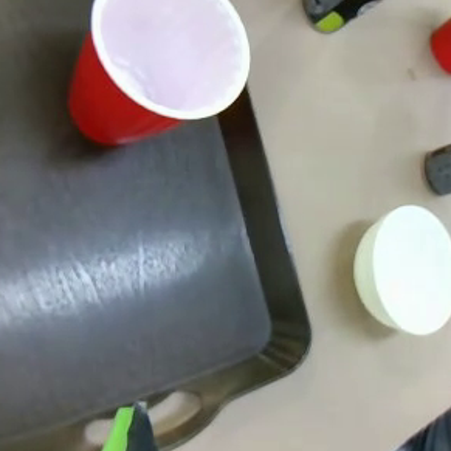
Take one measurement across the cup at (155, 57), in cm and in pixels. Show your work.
True span ≈ 9.9 cm
Opposite edges: (86, 39), (244, 82)
Apparent span = √((244 - 86)² + (82 - 39)²) = 164 px
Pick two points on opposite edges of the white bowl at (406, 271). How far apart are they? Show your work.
True span ≈ 11.2 cm
Opposite edges: (406, 206), (406, 330)
Apparent span = 330 - 206 = 124 px
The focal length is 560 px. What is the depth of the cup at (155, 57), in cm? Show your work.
Depth = focal length × true span / apparent span = 560 × 9.9 / 164 = 33.8 cm
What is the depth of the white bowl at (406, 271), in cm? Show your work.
Depth = focal length × true span / apparent span = 560 × 11.2 / 124 = 50.6 cm
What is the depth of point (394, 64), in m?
0.62
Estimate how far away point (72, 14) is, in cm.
39.6
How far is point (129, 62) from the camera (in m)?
0.38
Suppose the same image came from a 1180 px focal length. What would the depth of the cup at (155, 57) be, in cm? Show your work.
Depth = focal length × true span / apparent span = 1180 × 9.9 / 164 = 71.2 cm
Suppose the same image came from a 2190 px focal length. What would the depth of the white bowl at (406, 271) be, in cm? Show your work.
Depth = focal length × true span / apparent span = 2190 × 11.2 / 124 = 197.8 cm
